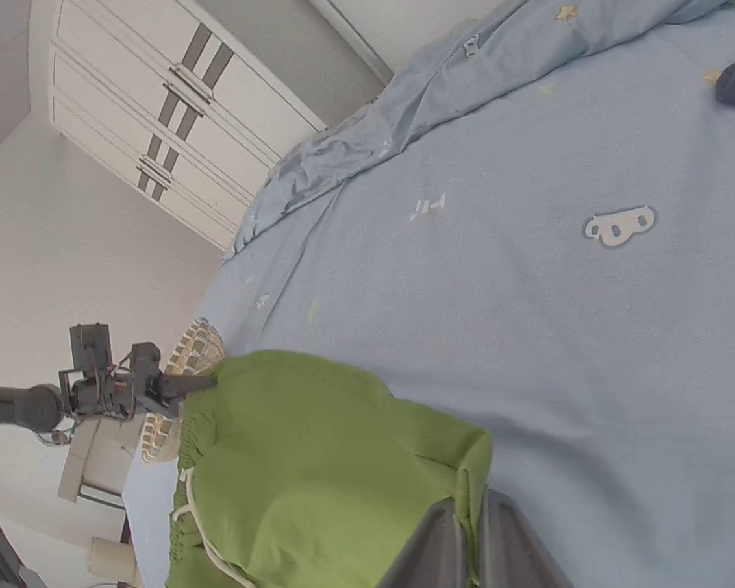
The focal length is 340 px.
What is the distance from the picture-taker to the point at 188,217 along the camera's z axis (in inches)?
88.93

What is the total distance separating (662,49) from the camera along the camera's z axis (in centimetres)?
24.2

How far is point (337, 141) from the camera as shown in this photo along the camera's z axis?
0.732 m

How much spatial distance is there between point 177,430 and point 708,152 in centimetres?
65.4

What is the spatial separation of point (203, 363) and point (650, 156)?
23.36 inches

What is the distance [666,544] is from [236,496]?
0.311m

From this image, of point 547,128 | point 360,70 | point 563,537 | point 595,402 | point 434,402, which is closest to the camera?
point 563,537

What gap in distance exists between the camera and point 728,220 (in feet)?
0.405

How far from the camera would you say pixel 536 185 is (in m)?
0.269

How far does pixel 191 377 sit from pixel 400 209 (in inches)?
13.89

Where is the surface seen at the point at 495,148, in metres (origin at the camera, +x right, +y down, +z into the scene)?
(0.140, -0.172, 0.358)

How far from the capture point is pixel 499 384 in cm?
19.3

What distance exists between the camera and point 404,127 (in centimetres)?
57.0

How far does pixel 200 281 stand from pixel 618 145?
2.885 metres

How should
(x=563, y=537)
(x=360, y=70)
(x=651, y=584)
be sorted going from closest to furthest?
(x=651, y=584) < (x=563, y=537) < (x=360, y=70)

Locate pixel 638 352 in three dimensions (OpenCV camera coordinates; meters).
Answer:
(0.139, 0.029, 0.136)

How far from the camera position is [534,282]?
0.215 metres

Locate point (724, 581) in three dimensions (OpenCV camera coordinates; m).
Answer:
(0.131, 0.114, 0.052)

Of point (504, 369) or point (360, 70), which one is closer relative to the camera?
point (504, 369)

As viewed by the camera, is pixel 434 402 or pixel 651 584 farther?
pixel 434 402

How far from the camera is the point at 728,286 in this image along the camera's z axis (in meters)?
0.111

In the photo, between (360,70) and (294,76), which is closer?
(294,76)

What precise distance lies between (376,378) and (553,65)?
47.3cm
